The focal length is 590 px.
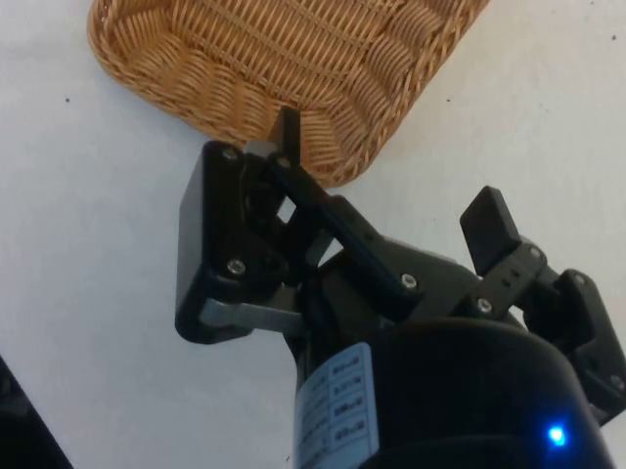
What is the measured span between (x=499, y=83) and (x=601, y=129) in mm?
86

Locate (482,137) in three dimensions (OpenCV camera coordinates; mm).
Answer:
(126, -81, 450)

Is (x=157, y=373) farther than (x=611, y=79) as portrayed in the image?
Yes

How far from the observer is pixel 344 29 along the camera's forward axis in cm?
39.5

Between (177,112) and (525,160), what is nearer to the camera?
(177,112)

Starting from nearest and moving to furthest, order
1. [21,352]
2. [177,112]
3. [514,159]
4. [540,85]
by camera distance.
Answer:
[177,112] → [540,85] → [514,159] → [21,352]

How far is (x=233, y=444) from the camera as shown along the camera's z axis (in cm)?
62.4

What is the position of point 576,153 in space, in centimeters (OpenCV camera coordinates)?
(19.8, -6.9, 45.4)

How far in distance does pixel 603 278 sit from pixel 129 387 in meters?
0.449

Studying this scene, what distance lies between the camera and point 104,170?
1.544 ft

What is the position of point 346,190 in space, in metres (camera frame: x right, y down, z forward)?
(0.025, -0.044, 0.474)

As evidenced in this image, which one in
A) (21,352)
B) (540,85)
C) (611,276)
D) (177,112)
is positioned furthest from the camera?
(21,352)

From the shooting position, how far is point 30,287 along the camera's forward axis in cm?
53.1

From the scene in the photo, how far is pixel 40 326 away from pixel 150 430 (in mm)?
156

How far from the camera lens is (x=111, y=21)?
34.9cm

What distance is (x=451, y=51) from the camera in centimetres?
36.0

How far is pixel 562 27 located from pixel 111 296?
0.420 metres

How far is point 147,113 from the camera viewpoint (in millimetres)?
446

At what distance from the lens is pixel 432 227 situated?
48.9 cm

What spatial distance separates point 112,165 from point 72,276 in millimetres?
117

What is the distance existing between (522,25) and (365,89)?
0.382 ft

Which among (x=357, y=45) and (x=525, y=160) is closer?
(x=357, y=45)

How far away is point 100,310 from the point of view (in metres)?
0.541
